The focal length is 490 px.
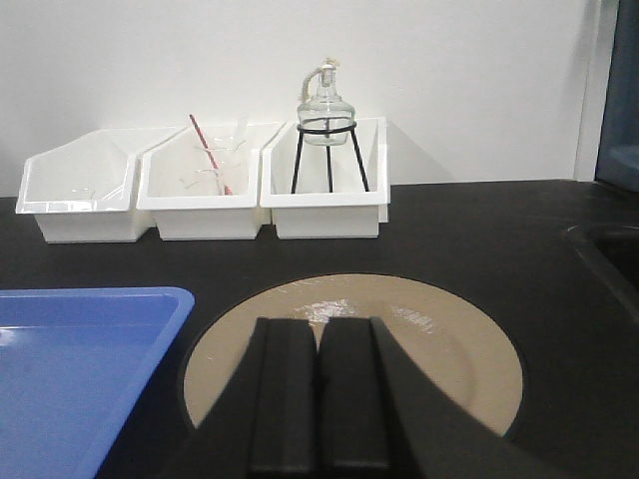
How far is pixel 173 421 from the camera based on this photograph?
0.353 metres

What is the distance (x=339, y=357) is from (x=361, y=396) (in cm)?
1.2

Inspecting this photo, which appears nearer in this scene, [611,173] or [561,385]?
[561,385]

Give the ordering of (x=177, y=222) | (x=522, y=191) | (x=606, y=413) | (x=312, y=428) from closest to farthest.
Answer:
(x=312, y=428)
(x=606, y=413)
(x=177, y=222)
(x=522, y=191)

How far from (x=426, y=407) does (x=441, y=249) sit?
0.518m

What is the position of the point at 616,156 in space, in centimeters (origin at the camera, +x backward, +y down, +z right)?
(-71.0, -9.5, 42.2)

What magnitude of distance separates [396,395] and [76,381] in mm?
398

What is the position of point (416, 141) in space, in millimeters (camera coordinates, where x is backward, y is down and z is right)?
(-783, -129, 155)

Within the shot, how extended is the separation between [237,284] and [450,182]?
1.387 feet

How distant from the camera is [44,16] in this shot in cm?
76.0

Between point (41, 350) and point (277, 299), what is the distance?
0.220 m

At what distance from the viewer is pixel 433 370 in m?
0.355

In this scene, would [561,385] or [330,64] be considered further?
[330,64]

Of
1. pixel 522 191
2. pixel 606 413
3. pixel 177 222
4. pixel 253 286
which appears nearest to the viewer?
pixel 606 413

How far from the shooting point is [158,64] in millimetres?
774

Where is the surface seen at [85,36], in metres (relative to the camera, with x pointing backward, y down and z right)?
(-0.766, -0.286, -0.358)

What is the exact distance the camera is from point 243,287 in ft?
1.734

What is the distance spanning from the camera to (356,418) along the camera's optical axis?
82 mm

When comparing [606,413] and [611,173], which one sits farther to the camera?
[611,173]

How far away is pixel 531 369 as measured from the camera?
1.259ft

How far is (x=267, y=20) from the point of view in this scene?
2.409 feet

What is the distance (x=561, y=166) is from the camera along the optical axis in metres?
0.772
